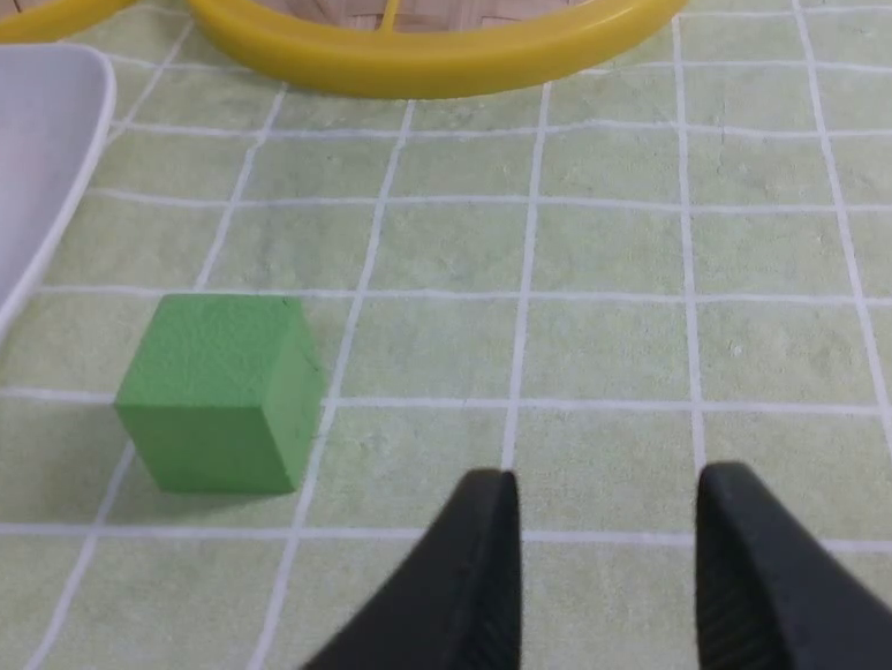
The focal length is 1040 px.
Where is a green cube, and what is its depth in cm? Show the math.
Pixel: (220, 394)
Edge pixels: (119, 392), (322, 395)
Apparent size = √((322 − 119)² + (395 − 392)²) = 203 px
Real size ≈ 5.0 cm
Depth = focal length × real size ÷ apparent size = 1040 × 5.0 ÷ 203 = 25.6 cm
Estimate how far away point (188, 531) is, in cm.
25.1
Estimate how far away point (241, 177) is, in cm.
34.9
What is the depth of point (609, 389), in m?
0.28
